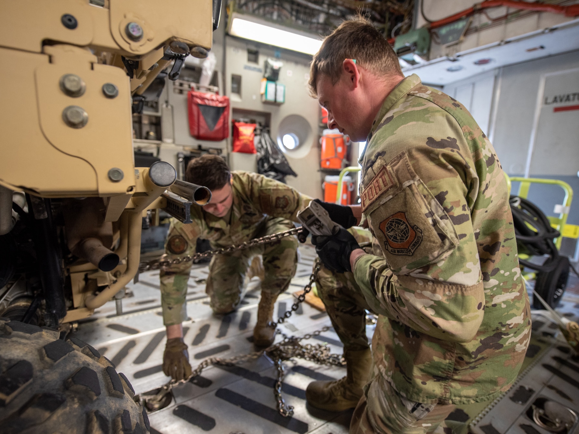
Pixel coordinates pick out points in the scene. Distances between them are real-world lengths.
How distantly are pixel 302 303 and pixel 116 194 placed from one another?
2.19 meters

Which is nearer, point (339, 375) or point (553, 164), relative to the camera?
point (339, 375)

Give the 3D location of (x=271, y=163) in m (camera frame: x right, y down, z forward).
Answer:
(-0.30, -0.86, 4.76)

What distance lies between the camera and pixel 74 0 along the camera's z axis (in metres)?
0.54

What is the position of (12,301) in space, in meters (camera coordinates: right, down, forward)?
(-0.99, 0.30, 1.06)

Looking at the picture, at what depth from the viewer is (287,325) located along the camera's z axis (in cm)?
221

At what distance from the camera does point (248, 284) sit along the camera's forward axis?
287 centimetres

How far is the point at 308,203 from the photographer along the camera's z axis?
203cm

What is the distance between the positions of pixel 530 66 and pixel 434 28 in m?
1.50

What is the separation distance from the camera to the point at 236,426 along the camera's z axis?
132 cm

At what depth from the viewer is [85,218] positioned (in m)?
1.05

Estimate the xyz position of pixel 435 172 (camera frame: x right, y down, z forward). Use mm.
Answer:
(364, -112, 738)

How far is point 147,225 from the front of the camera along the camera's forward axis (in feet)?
4.40

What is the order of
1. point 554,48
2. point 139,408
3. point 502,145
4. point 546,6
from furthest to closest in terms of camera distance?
1. point 502,145
2. point 554,48
3. point 546,6
4. point 139,408

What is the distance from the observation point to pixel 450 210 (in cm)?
74

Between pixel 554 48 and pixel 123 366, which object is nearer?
pixel 123 366

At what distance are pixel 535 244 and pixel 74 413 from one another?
311 cm

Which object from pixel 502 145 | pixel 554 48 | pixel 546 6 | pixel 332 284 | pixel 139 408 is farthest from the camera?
pixel 502 145

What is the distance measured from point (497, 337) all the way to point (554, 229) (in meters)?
2.20

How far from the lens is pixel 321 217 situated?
50.0 inches

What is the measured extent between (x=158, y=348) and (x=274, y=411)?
88cm

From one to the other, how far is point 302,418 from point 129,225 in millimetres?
1158

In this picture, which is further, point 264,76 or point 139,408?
point 264,76
